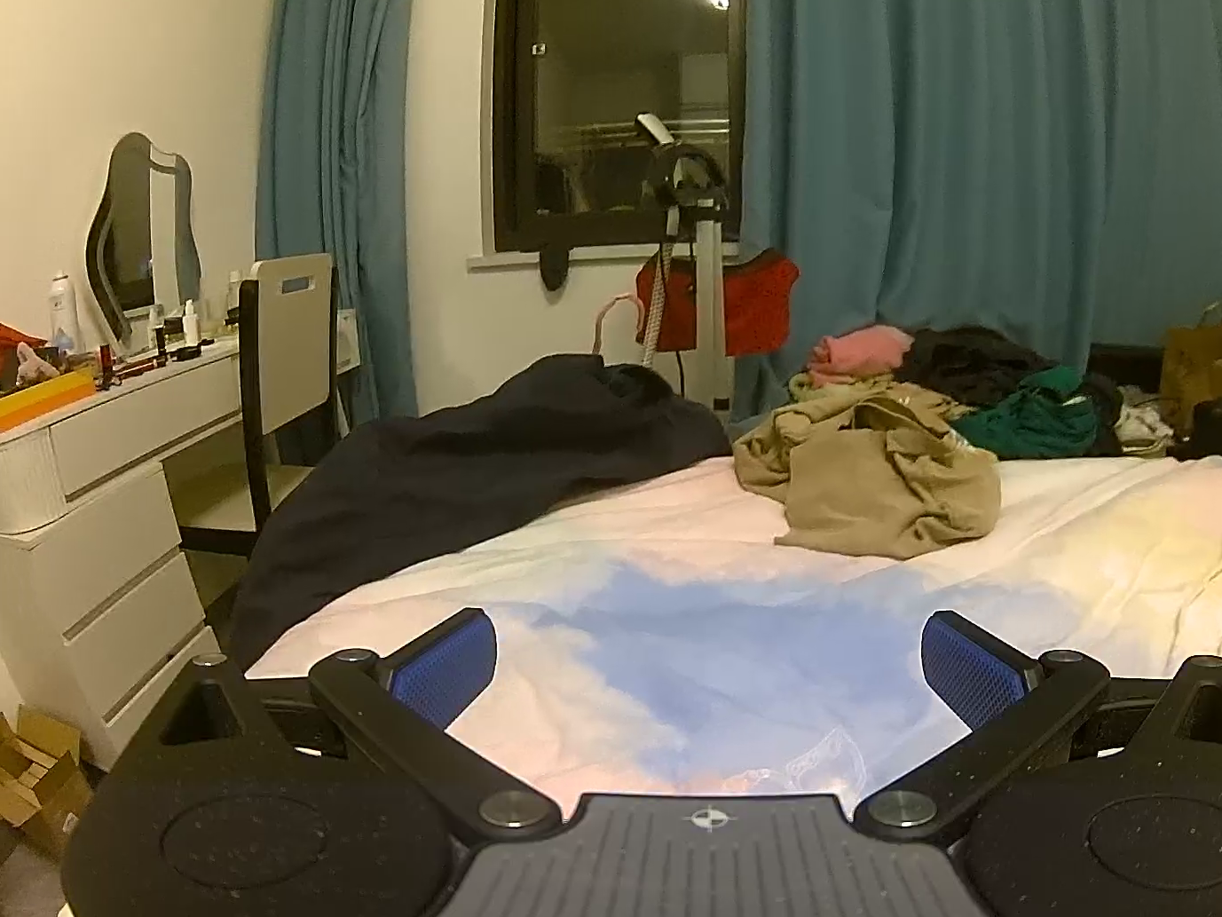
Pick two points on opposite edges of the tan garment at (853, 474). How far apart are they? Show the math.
True span ≈ 25.6 cm
Edge pixels: (746, 488), (994, 458)
Span in the image = √((994 − 746)² + (488 − 458)²) = 250 px
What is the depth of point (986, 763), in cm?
6.7
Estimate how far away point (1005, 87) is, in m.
1.413
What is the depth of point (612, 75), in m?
1.603
